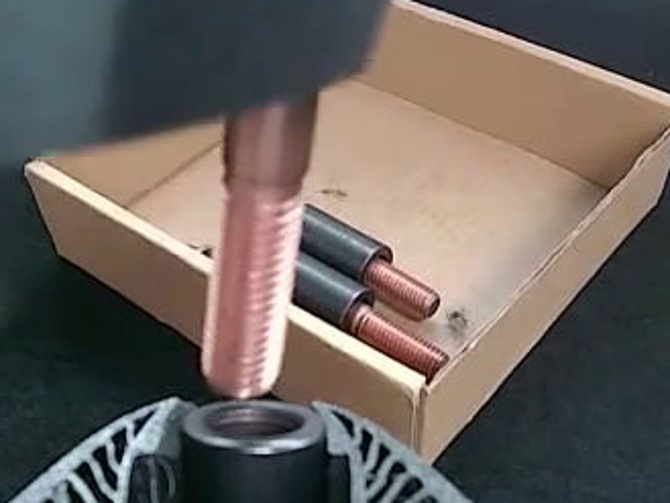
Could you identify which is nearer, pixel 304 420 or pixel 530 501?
pixel 304 420

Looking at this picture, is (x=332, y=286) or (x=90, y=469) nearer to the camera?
(x=90, y=469)

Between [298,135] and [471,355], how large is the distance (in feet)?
0.504

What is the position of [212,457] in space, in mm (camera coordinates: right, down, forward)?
(-15, 25, 113)

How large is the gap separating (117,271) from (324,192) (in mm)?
92

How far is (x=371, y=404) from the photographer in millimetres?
243

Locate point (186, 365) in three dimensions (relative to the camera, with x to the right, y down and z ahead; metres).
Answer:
(-0.049, 0.037, 0.299)

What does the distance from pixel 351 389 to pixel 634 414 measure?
9.2cm

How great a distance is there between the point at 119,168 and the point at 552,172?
16.3 centimetres

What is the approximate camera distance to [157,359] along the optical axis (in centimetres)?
30.2

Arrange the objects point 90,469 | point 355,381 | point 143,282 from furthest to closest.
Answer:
point 143,282 > point 355,381 > point 90,469

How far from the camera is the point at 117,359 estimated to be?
0.302m

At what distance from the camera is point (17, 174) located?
0.382 m

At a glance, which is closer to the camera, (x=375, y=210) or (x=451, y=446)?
(x=451, y=446)

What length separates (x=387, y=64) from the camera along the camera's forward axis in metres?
0.389

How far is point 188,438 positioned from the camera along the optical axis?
0.379 feet

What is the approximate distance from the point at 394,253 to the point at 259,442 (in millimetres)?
223

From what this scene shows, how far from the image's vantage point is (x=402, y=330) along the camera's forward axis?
277 mm

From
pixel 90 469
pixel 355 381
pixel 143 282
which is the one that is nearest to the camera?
pixel 90 469

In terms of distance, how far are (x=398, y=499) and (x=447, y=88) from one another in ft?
0.943

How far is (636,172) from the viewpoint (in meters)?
0.303

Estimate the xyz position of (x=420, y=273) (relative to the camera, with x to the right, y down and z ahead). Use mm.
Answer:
(30, 8, 324)

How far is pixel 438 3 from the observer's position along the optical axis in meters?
0.478
